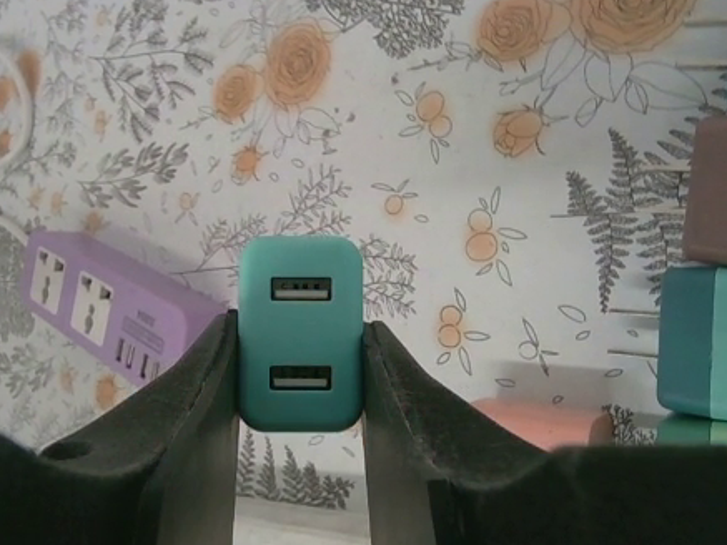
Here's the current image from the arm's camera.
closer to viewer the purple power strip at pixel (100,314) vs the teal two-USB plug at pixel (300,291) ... The teal two-USB plug.
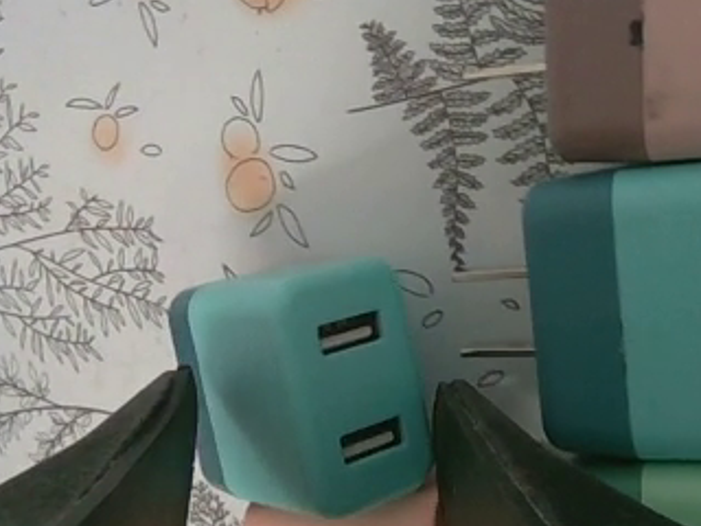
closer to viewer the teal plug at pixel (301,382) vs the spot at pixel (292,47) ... The teal plug at pixel (301,382).
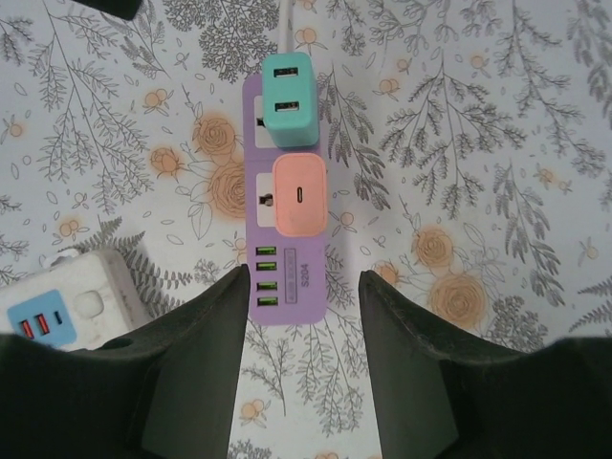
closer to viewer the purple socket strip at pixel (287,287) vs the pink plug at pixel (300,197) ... The pink plug.
